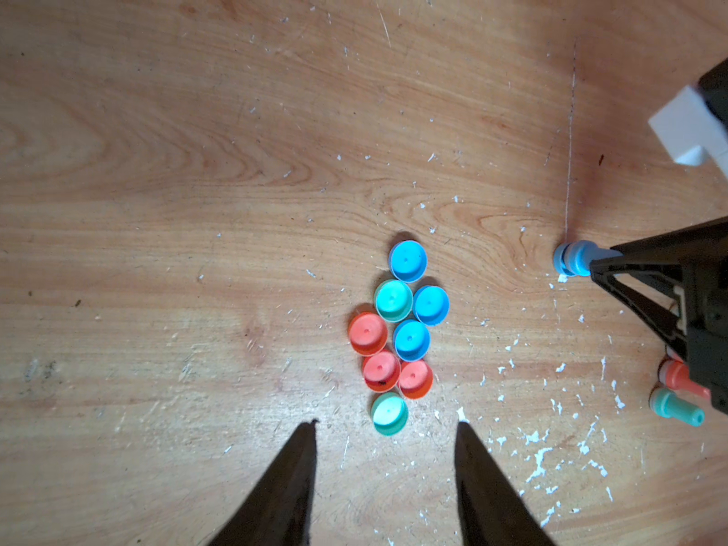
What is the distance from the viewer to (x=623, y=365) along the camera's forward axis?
281mm

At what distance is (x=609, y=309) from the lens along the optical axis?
268 mm

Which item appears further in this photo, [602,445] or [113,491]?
[602,445]

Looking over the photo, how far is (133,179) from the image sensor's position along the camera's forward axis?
0.166m

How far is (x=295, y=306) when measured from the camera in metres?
0.195

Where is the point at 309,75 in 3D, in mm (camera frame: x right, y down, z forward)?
(-32, -110, 182)

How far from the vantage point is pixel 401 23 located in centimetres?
19.3

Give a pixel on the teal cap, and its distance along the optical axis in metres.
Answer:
[389, 413], 0.218 metres

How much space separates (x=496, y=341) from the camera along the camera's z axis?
0.239 meters

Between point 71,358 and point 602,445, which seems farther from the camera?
point 602,445

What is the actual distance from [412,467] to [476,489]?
182 millimetres

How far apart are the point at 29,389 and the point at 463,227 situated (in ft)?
0.861

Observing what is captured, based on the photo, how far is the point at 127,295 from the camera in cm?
17.2

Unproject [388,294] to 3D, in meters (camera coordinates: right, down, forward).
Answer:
(0.017, 0.013, 0.208)

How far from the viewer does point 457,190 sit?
0.708 ft

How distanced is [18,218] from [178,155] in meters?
0.076

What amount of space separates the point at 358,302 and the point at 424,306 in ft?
0.158

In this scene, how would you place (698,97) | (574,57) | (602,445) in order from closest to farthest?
(698,97), (574,57), (602,445)
